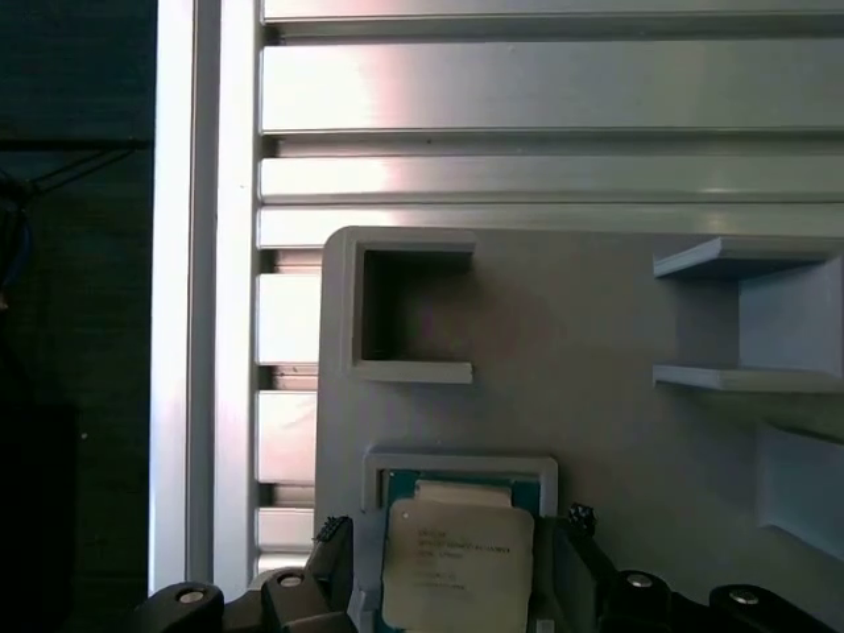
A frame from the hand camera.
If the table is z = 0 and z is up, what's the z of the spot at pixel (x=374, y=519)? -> 18 millimetres
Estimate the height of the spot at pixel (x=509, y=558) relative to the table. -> 24 millimetres
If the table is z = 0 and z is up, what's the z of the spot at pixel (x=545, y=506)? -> 20 millimetres
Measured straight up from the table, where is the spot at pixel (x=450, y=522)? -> 23 millimetres
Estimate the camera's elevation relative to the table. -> 177 millimetres
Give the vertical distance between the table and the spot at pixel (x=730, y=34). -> 0 millimetres
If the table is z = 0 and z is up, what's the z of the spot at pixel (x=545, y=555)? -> 22 millimetres
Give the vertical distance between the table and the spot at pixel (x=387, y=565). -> 23 millimetres
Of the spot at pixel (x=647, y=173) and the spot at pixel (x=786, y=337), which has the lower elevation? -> The spot at pixel (x=647, y=173)
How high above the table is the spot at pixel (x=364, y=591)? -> 18 millimetres
